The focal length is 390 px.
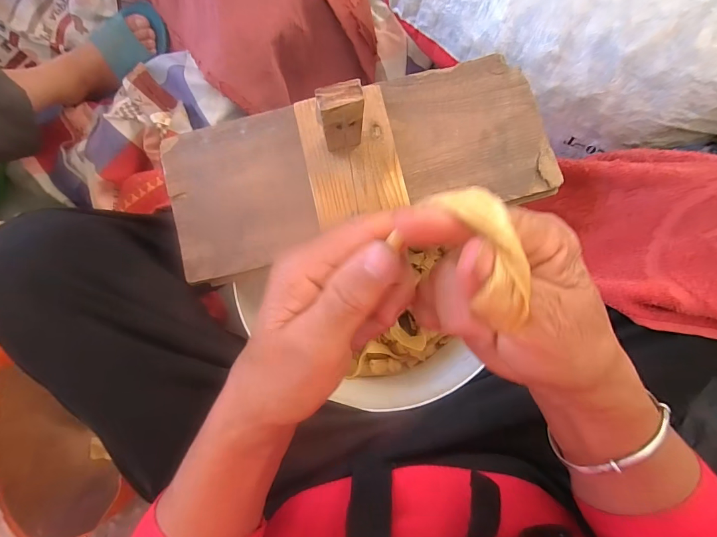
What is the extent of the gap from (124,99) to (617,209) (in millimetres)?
704

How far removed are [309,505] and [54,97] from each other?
29.32 inches

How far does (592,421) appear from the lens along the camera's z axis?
0.202 m

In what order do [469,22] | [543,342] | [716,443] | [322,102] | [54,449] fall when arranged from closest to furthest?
[543,342] < [322,102] < [716,443] < [54,449] < [469,22]

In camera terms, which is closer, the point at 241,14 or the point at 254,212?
the point at 254,212

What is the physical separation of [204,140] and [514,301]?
36.8 centimetres

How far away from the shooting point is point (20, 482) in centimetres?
43.6

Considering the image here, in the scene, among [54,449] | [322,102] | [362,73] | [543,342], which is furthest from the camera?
[362,73]

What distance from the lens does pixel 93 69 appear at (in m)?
0.654

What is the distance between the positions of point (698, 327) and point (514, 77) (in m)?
0.287

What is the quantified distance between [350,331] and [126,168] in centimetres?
60.8

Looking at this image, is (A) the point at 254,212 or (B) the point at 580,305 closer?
(B) the point at 580,305

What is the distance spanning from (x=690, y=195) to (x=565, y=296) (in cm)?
28.6

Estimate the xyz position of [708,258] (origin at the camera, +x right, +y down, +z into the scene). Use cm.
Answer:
(28.3, -0.8, 31.2)

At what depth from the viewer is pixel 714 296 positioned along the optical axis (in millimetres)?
300

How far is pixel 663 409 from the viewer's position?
0.219 meters

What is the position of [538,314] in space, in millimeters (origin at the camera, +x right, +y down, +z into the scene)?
(71, 18, 153)

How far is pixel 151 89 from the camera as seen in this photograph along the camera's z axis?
61.6 cm

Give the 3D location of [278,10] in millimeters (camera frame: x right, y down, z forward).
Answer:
(-119, -382, 571)

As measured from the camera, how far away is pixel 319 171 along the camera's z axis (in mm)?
376

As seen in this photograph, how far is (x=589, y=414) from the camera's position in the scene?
0.199 metres

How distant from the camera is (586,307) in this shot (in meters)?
0.161
